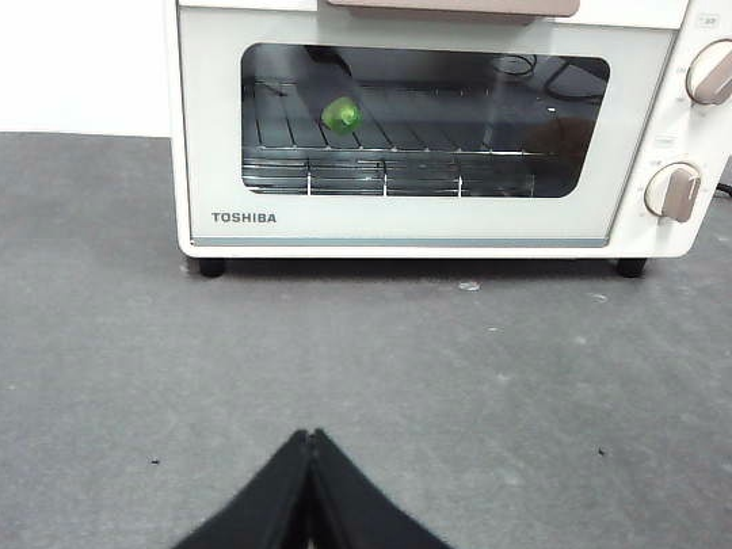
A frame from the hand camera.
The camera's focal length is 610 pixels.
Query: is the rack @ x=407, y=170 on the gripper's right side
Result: yes
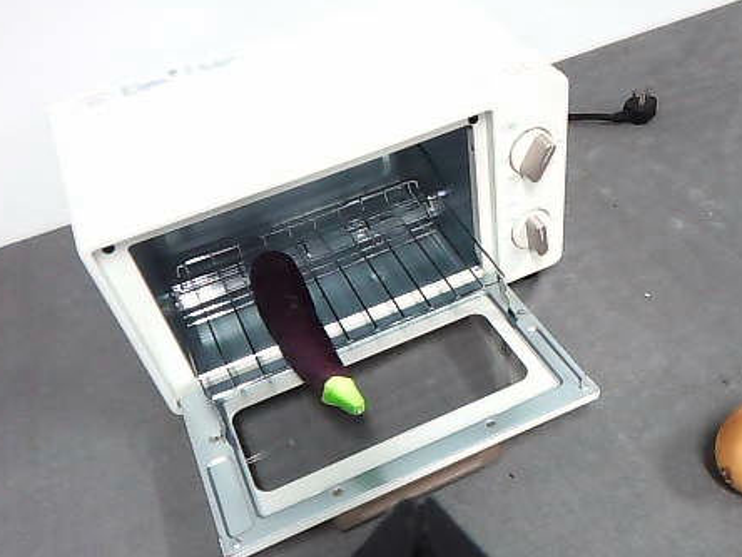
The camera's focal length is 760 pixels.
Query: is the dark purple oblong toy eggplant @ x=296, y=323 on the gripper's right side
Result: no
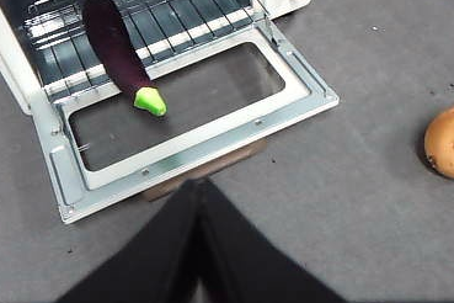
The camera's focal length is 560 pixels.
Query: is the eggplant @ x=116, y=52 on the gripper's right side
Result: no
